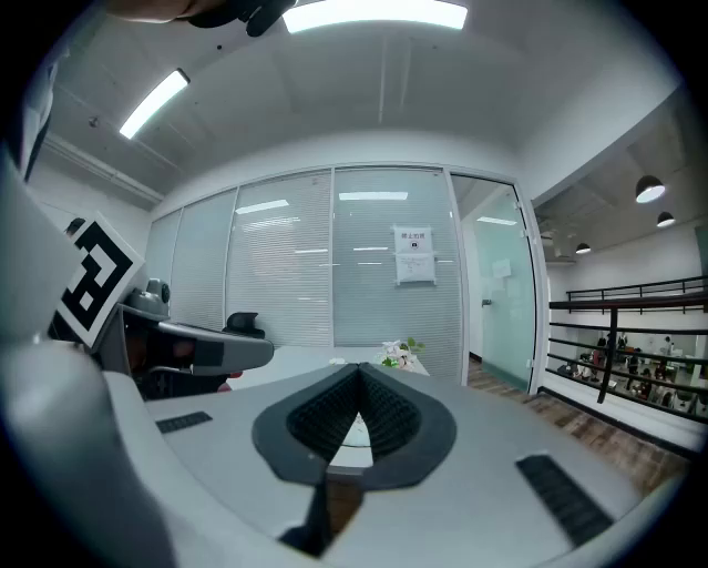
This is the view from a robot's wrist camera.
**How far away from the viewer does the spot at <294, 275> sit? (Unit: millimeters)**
1384 mm

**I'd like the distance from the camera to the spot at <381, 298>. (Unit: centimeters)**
131.0 cm

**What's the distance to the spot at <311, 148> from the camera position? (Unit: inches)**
59.3 in

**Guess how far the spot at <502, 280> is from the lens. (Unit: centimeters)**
167.0 cm

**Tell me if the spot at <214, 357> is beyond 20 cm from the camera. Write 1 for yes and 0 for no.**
0

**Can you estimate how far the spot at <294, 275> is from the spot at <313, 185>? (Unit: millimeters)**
897 mm

